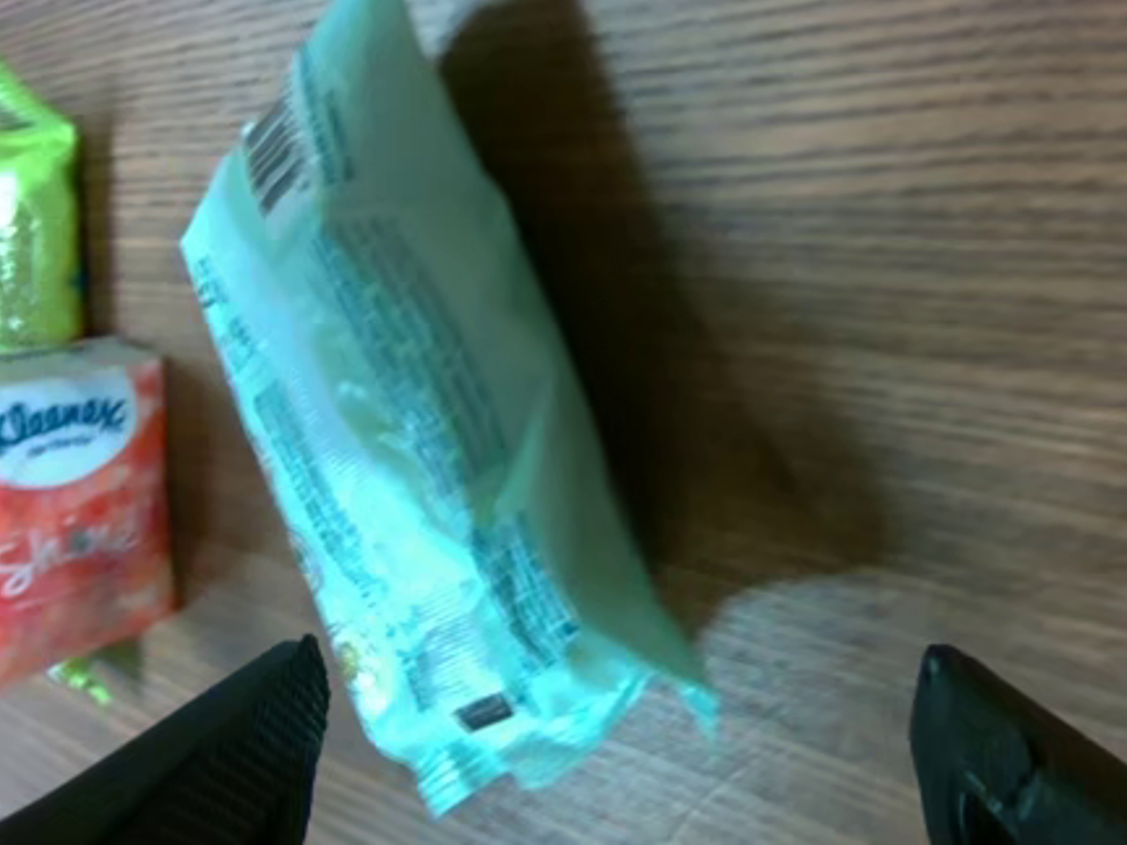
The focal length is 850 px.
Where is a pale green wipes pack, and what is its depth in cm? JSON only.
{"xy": [413, 413], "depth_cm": 11.2}
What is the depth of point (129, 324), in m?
0.215
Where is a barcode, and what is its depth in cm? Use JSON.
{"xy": [275, 152], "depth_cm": 12.1}
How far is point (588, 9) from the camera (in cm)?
13.2
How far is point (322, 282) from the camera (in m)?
0.114
